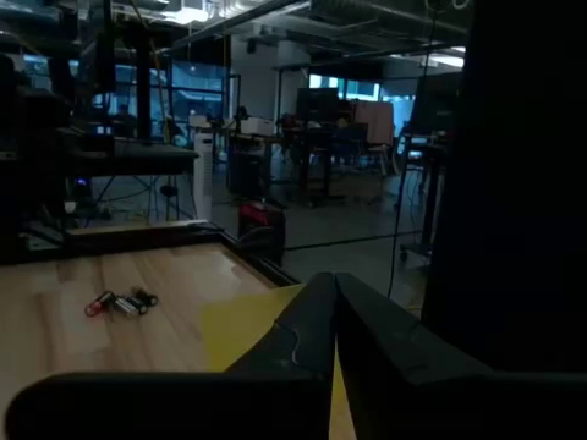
> Which object has the greater depth, the point at (269, 158) or the point at (391, 306)?
the point at (269, 158)
> Which object has the greater depth, the point at (53, 339) or the point at (340, 300)?
the point at (53, 339)
> Which object has the greater depth, the point at (389, 236) or the point at (69, 351)?
the point at (389, 236)
> From this vantage point, how far off is the point at (42, 227)?
~0.714 m
> How far are the point at (340, 300) and the point at (269, 158) from each other?
~4.999 m
